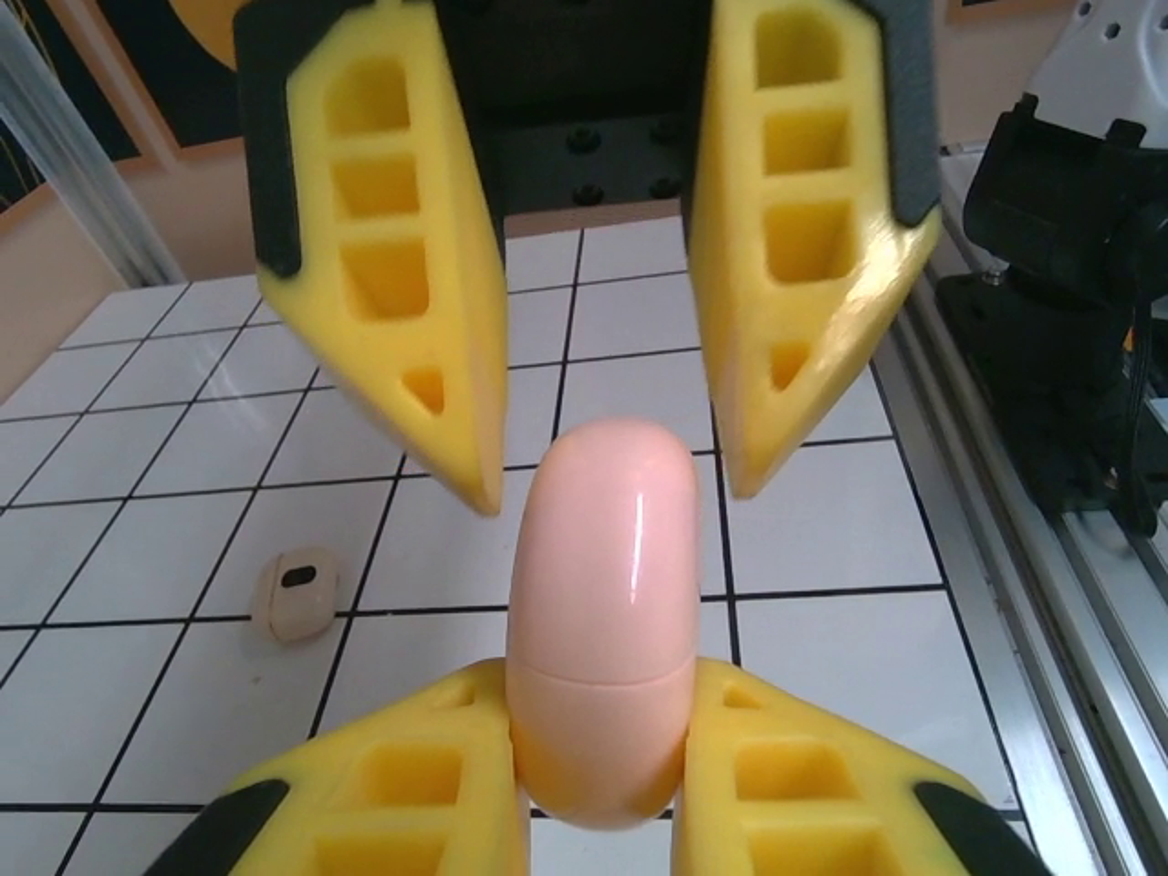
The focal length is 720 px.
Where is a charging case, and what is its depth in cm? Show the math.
Pixel: (604, 584)
Edge pixels: (591, 825), (616, 421)
Span in the image = sqrt((616 - 591)^2 + (825 - 421)^2) = 405 px
Physical span: about 4.2 cm
Distance = focal length * physical span / span in the image = 720 * 4.2 / 405 = 7.5 cm
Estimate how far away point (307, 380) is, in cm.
55.6
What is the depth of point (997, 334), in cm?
42.1
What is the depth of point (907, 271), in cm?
8.7
